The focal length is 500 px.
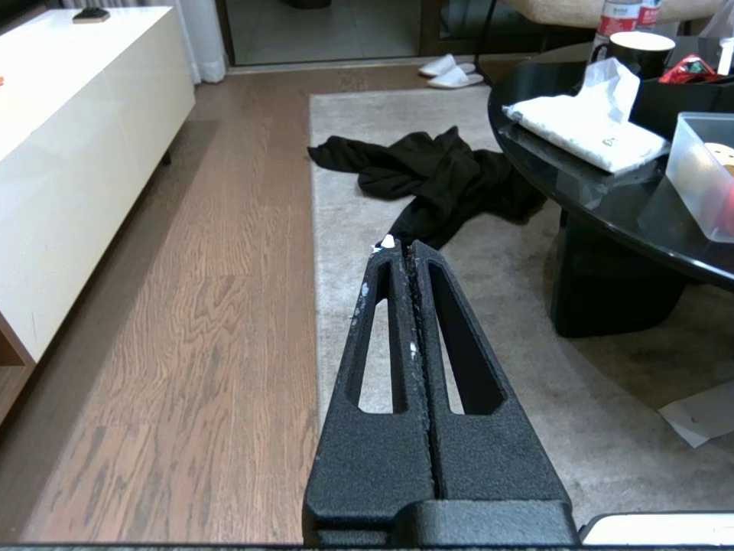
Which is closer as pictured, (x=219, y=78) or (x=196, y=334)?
(x=196, y=334)

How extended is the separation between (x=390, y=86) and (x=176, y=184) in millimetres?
1000

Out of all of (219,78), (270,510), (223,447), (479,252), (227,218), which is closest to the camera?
(270,510)

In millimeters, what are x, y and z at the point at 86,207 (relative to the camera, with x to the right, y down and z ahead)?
(-565, -138, 994)

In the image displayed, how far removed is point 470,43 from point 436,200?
1.52 meters

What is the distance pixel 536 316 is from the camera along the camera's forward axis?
1036 millimetres

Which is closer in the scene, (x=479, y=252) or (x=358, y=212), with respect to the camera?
(x=479, y=252)

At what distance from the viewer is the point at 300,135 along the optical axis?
5.600 feet

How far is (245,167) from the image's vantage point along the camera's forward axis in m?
1.54

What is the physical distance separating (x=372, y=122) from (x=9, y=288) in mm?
1288

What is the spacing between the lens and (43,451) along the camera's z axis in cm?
82.3

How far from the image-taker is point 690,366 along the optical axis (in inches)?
36.56

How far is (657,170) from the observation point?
2.173 feet

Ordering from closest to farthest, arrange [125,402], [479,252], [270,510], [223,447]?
[270,510], [223,447], [125,402], [479,252]

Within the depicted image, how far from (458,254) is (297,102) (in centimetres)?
106.6

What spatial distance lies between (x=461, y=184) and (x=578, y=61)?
1.370ft

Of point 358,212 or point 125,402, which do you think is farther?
point 358,212

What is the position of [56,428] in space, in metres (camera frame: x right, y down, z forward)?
(-0.541, 0.267, 0.853)

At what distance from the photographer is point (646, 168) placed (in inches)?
26.12

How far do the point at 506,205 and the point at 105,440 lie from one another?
1.05m

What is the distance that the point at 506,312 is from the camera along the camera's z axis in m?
1.05

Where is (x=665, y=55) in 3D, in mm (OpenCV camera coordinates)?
(441, -325, 738)

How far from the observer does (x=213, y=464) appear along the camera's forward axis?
80.1 cm
